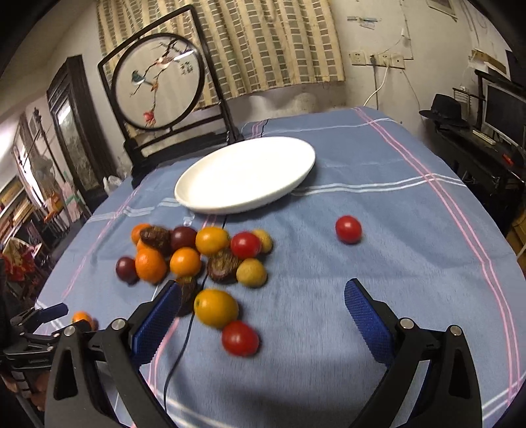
To grasp the yellow-green fruit near x=251, y=274, the gripper must open about 0.029m.
The distance between the camera and the yellow-green fruit near x=251, y=274 comes out to 0.186m.
The photo places the white plate at a depth of 0.372m.
The actual distance between the yellow-green fruit near x=251, y=274 and the orange fruit near x=150, y=265 is close to 0.126m.
